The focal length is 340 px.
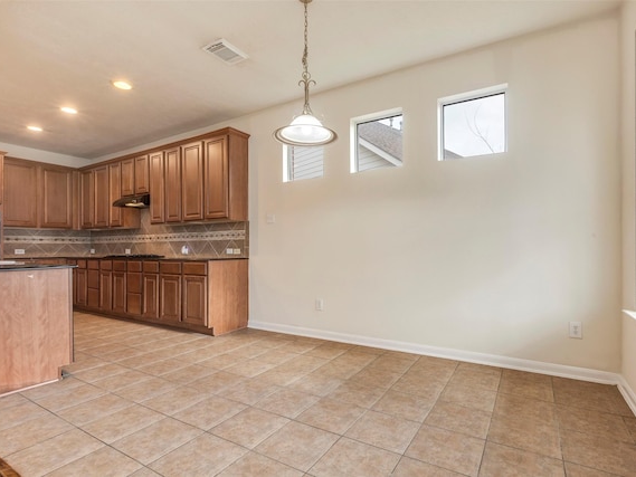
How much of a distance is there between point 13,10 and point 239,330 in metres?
3.49

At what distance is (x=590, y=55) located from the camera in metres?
2.51

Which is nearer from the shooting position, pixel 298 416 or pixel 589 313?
pixel 298 416

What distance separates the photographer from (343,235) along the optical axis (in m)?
3.64

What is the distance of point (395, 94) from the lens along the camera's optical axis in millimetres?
3362

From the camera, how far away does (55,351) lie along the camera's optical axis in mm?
2681

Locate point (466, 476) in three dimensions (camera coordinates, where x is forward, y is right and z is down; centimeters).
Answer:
(152, 68, 109)

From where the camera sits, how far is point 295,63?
10.4 feet

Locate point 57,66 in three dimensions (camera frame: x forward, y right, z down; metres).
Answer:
(3.22, -2.41, -1.60)

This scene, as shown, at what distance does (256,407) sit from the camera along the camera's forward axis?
7.24 feet

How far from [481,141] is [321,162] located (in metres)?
1.68

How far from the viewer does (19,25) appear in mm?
2637

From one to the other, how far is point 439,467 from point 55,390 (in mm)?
2633

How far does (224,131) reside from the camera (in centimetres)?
416

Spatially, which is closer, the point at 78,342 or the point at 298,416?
the point at 298,416

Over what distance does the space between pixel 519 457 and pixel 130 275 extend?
4733 mm

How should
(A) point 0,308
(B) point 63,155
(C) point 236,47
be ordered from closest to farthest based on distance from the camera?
(A) point 0,308, (C) point 236,47, (B) point 63,155

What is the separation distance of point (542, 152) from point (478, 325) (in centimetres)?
153

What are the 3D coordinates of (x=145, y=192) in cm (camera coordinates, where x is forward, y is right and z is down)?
(510, -254, -68)

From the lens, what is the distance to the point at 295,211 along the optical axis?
4.01 metres

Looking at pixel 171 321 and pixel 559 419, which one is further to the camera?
pixel 171 321

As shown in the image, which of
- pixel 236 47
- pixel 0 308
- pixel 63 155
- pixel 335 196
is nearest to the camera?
pixel 0 308

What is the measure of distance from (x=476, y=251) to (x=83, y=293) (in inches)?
224
